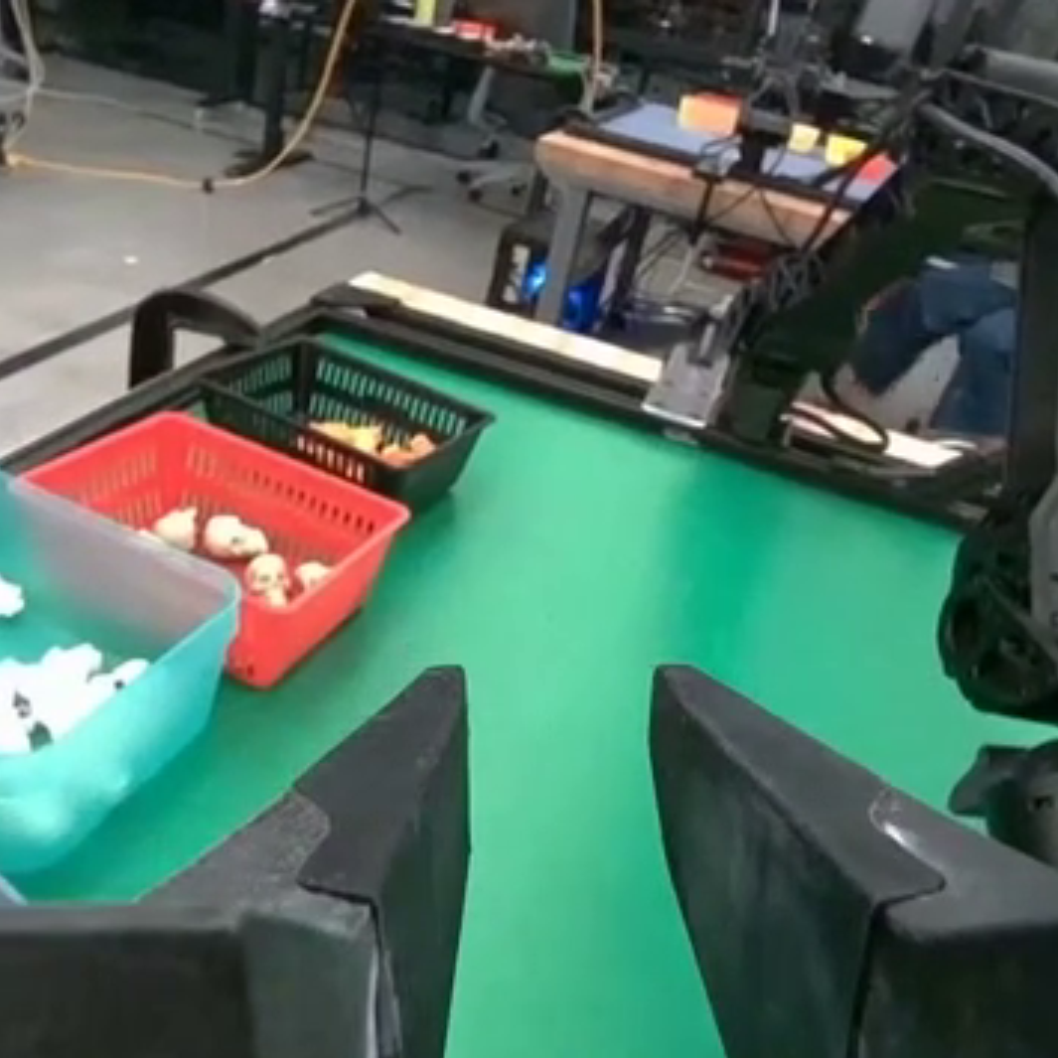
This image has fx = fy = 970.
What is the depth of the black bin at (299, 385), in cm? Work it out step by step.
Real size ≈ 16.1 cm
Opposite edges: (232, 369), (463, 465)
Apparent size = √((463 − 232)² + (465 − 369)²) = 250 px
Depth = focal length × real size / apparent size = 970 × 16.1 / 250 = 62.5 cm
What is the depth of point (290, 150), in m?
4.68
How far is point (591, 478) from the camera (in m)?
0.68
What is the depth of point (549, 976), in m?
0.34
